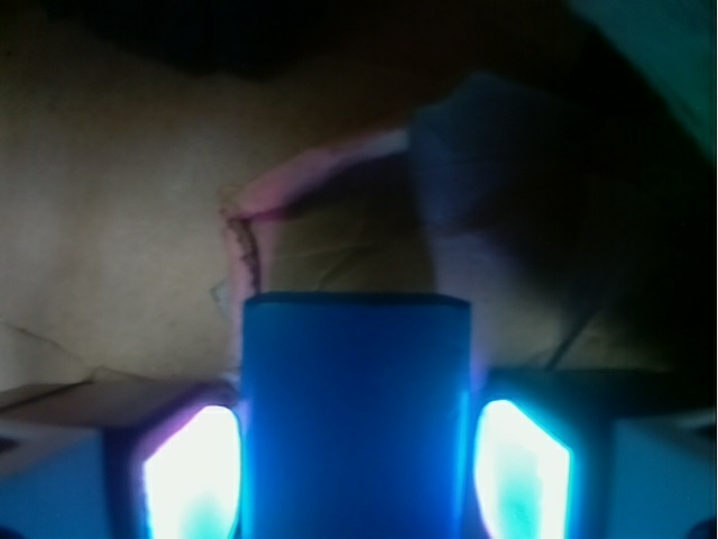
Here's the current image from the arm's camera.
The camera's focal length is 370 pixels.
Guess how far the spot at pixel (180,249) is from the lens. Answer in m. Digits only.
0.062
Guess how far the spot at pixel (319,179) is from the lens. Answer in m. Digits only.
0.063
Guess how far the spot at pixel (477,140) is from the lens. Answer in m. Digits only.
0.064
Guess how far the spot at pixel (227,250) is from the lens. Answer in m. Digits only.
0.063
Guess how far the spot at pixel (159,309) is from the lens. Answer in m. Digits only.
0.062
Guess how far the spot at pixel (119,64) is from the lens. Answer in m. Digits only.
0.063
